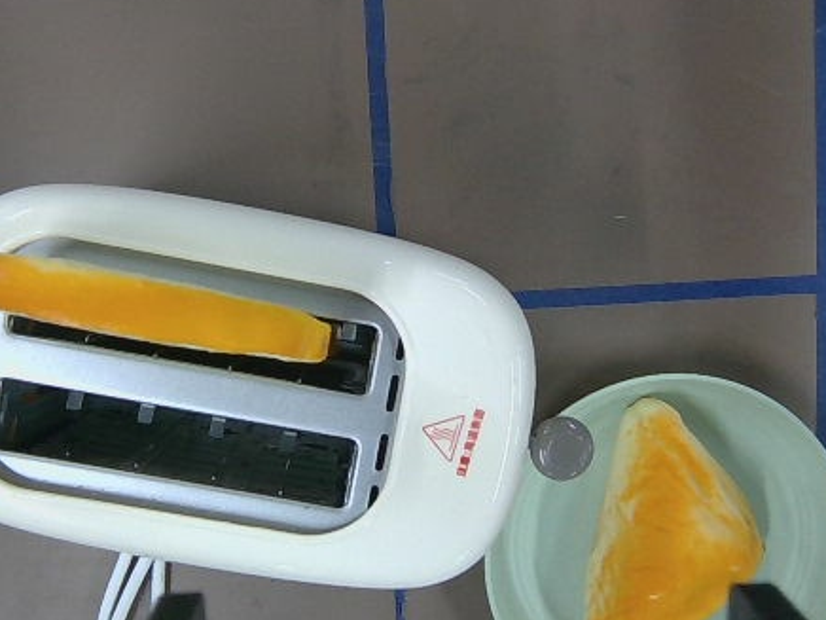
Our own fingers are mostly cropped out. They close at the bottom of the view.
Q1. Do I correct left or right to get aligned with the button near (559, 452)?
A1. right

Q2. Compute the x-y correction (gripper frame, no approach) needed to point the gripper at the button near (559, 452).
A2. 5.0 centimeters right, then 2.3 centimeters down

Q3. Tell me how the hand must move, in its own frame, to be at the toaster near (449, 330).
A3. 0.7 centimeters right, then 2.6 centimeters up, then 15.7 centimeters forward

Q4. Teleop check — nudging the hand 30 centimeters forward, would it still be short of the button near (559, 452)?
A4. no

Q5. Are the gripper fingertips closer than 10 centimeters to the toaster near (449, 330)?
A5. no

